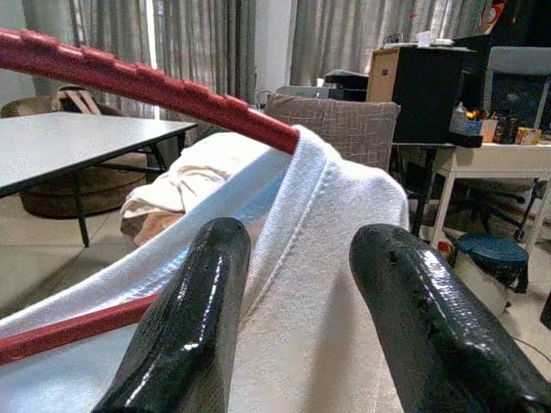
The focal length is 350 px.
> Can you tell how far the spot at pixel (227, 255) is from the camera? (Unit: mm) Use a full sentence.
The image puts the spot at pixel (227, 255) at a depth of 83 millimeters.
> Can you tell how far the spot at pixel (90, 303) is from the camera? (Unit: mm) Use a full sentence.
The image puts the spot at pixel (90, 303) at a depth of 110 millimeters.
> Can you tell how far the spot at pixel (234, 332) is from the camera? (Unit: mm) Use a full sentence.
The image puts the spot at pixel (234, 332) at a depth of 74 millimeters.
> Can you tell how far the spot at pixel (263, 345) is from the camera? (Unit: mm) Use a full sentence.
The image puts the spot at pixel (263, 345) at a depth of 107 millimeters.
